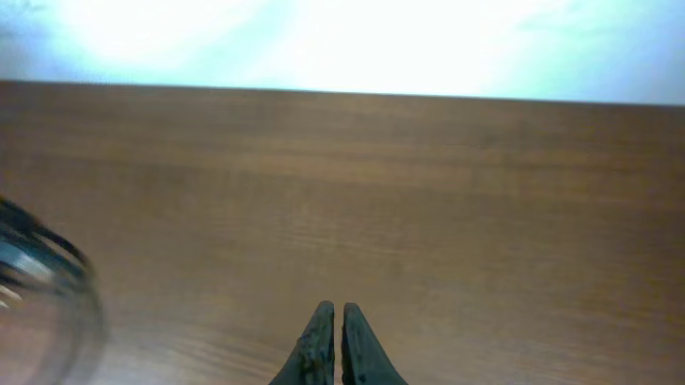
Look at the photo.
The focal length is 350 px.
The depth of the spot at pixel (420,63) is forty-six centimetres.
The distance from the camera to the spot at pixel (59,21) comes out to fifty centimetres.
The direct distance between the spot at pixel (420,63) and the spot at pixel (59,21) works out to fifty-two centimetres.
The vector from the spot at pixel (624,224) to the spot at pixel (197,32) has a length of sixty centimetres.
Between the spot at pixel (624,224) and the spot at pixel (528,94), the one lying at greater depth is the spot at pixel (528,94).
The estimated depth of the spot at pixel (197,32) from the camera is forty-seven centimetres.
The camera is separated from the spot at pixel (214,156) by fifty-five centimetres.
